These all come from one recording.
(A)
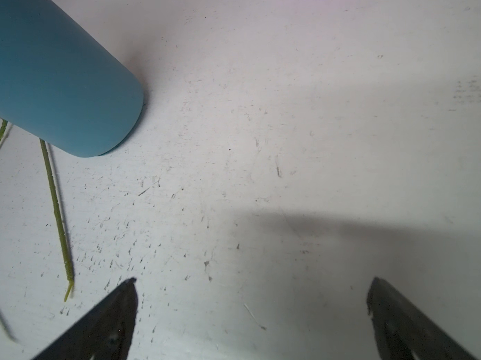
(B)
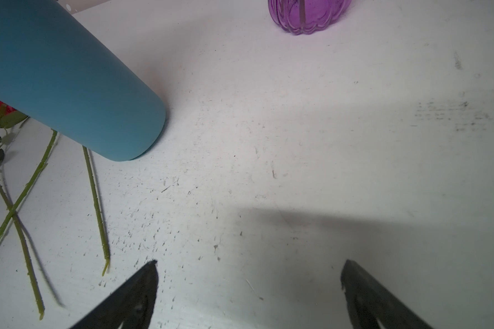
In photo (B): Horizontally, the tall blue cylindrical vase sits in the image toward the left.
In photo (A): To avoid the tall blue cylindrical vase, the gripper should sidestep right.
